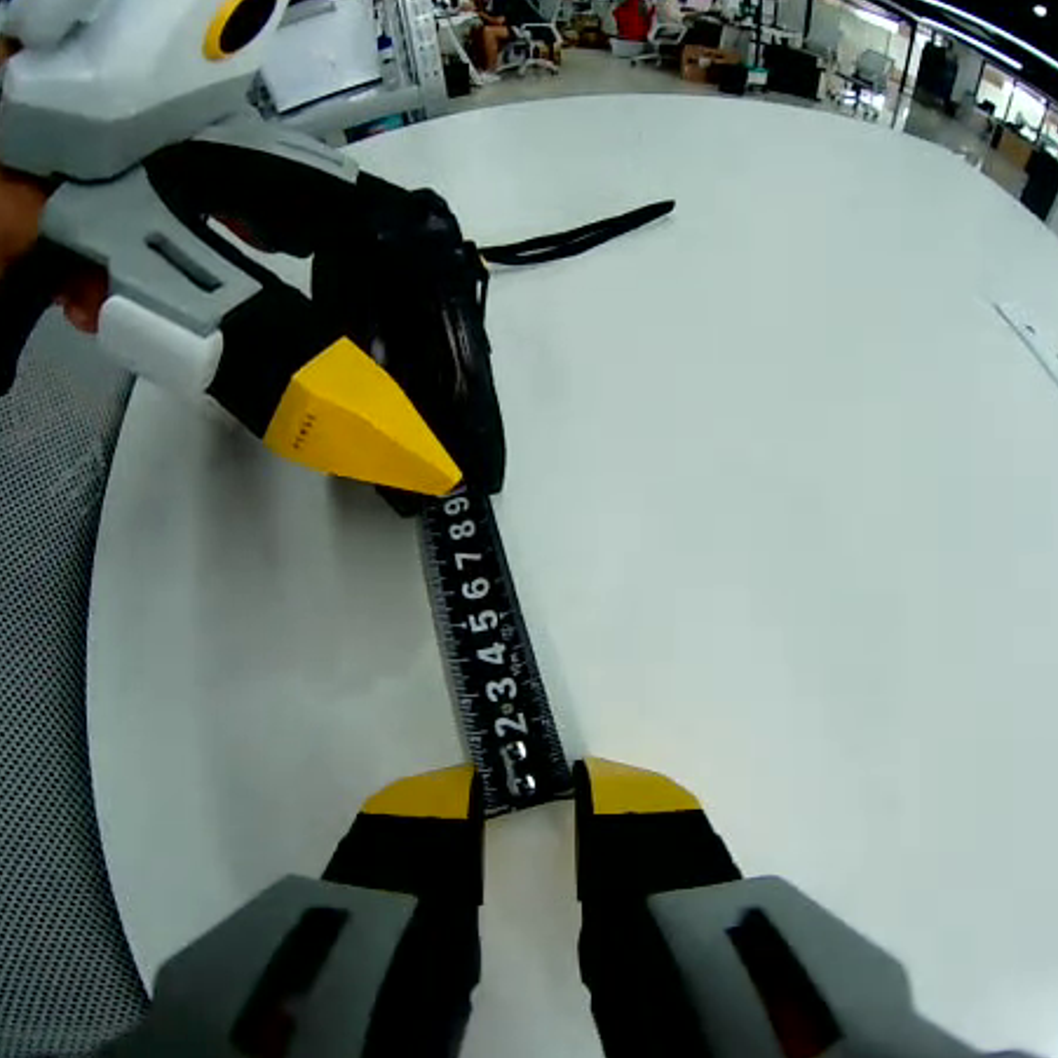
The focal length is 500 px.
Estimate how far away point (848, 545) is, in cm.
14.7
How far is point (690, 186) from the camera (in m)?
0.268
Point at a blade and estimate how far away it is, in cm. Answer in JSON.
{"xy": [484, 632], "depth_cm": 12.8}
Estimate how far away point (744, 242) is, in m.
0.232
